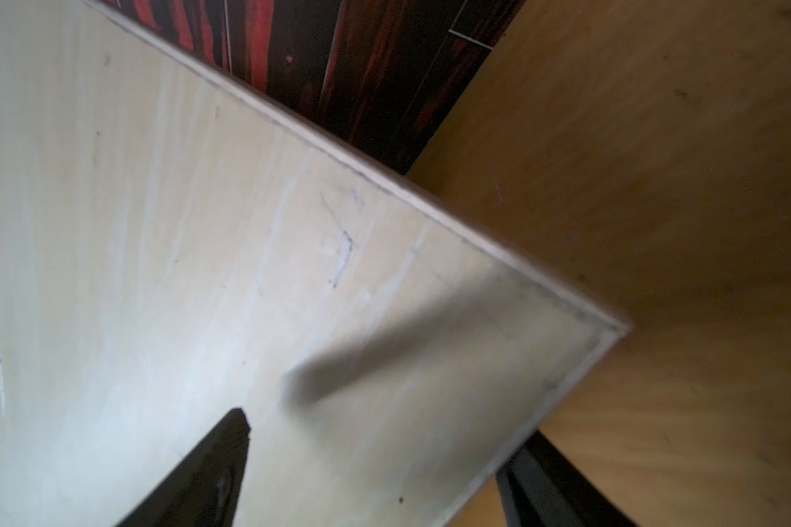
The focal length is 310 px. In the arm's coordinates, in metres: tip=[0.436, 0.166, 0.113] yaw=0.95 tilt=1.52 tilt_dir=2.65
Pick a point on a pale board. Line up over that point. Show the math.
Pale board: pixel (200, 265)
Spot straight below the gripper: (375, 427)
Offset right in the picture ≈ 0.009 m, ignoring height (the point only appears left of the landing spot because of the viewpoint)
Offset up in the picture ≈ 0.034 m
Picture right, in the arm's axes = (cos(yaw), sin(yaw)) = (cos(0.95), sin(0.95)) = (0.582, 0.813)
Picture up, in the arm's axes = (-sin(yaw), cos(yaw)) = (-0.813, 0.582)
Move = offset right × picture right + offset up × picture up = 0.009 × (0.582, 0.813) + 0.034 × (-0.813, 0.582) = (-0.022, 0.027) m
New position = tip + move = (0.436, 0.166) + (-0.022, 0.027) = (0.414, 0.193) m
Length of the move = √((-0.022)² + 0.027²) = 0.035 m
Lined up before the move (within 0.02 m)? 0.035 ≥ 0.02, so no
